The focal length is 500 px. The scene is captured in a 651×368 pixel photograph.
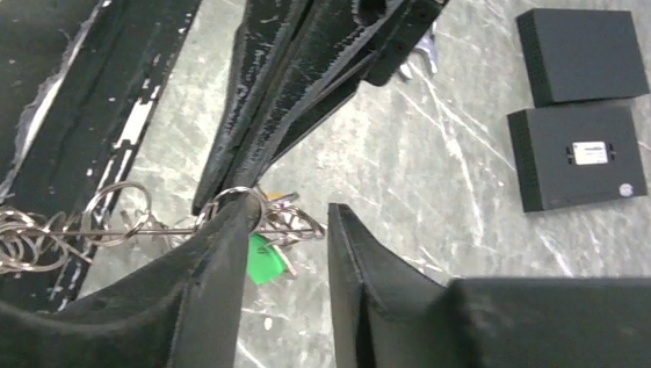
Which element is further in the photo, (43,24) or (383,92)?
(383,92)

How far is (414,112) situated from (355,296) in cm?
39.8

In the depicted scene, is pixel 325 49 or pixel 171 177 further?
pixel 171 177

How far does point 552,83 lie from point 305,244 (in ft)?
1.007

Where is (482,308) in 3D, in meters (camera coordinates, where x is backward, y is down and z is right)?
(-0.034, 0.008, 0.010)

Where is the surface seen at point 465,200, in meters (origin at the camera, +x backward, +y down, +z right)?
(-0.476, 0.014, 0.130)

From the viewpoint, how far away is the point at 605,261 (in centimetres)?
54.7

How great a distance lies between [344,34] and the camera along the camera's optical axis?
0.131 m

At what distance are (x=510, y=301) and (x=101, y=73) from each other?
36.7 cm

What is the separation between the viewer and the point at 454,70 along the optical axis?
489 millimetres

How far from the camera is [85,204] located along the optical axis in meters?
0.336

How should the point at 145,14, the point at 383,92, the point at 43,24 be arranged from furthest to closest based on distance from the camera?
the point at 383,92 → the point at 145,14 → the point at 43,24

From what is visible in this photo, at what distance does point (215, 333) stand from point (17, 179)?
11.09 inches

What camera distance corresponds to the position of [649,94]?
616mm

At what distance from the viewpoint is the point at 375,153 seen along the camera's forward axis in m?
0.440

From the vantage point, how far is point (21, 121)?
1.053 feet

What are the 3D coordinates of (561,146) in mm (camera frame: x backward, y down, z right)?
(-505, -37, 233)

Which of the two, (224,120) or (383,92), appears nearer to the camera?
(224,120)

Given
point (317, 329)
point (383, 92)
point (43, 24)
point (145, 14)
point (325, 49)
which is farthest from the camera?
point (383, 92)

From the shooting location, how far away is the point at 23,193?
0.318 meters

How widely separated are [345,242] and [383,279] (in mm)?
22

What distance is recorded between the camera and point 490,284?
0.036 meters

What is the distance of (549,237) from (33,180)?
1.517 ft
